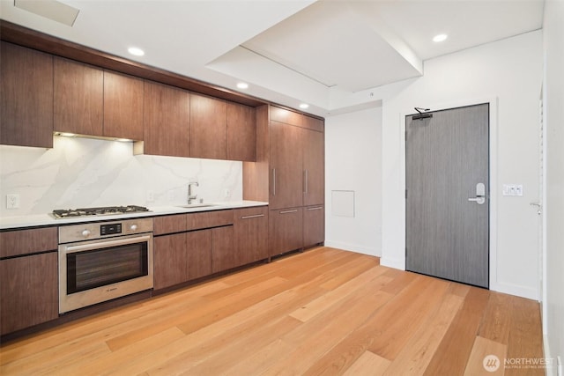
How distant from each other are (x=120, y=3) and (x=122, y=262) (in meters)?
2.20

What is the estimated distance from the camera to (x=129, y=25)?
2.14 meters

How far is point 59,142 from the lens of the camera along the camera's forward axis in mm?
2732

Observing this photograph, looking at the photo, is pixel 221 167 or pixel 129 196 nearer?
pixel 129 196

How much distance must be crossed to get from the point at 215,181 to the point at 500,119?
12.1 feet

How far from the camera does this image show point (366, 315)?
249 cm

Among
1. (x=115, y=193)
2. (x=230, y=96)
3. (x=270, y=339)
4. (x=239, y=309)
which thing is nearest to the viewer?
(x=270, y=339)

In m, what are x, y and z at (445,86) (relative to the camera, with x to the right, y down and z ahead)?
(2.06, -1.28, 3.40)

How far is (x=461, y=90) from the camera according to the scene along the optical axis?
329 cm

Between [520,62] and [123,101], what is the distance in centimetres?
429

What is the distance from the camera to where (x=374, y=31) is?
2564 mm

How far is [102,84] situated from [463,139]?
4055mm

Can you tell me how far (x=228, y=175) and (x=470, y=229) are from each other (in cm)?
333

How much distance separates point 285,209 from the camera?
4371mm

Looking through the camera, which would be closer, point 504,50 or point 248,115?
point 504,50

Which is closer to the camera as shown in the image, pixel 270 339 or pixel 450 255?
pixel 270 339

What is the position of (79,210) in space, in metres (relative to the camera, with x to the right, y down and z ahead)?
(-2.00, 0.23, 2.67)

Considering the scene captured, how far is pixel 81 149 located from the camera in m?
2.87

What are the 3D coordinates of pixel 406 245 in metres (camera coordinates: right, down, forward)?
(1.73, 0.79, 3.74)

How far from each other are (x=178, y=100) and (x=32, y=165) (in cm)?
159

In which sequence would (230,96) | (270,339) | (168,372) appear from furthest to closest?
(230,96), (270,339), (168,372)

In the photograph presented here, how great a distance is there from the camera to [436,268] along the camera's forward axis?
11.4 feet

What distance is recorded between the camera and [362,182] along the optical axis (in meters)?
4.62
